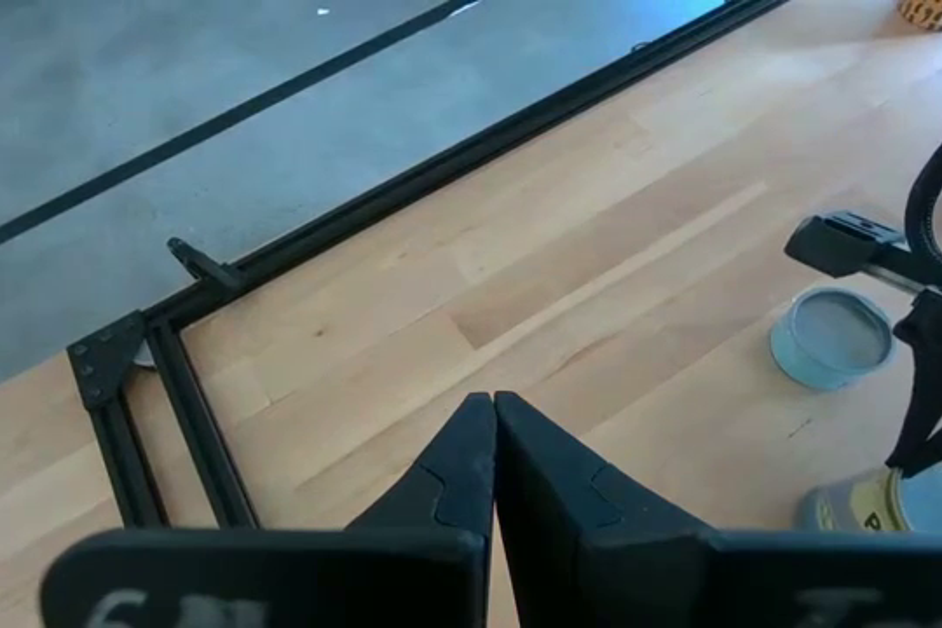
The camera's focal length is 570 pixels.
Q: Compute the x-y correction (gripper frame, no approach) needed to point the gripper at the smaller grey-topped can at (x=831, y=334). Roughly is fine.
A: right: 26 centimeters, down: 8 centimeters
